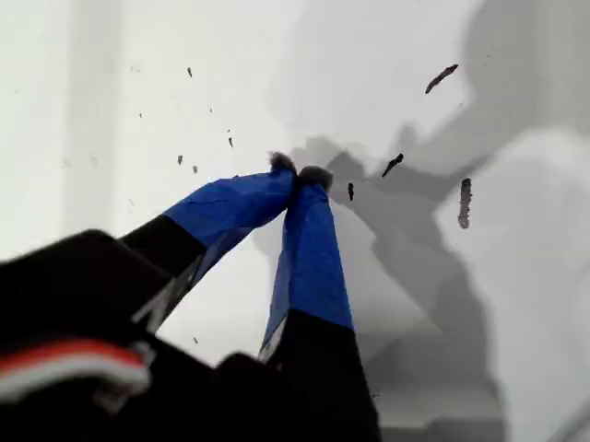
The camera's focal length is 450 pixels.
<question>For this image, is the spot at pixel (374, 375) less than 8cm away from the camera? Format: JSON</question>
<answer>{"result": false}</answer>
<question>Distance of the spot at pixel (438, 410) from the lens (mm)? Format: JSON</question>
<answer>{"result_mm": 186}</answer>
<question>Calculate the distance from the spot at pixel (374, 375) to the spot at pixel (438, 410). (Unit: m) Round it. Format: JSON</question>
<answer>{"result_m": 0.03}</answer>
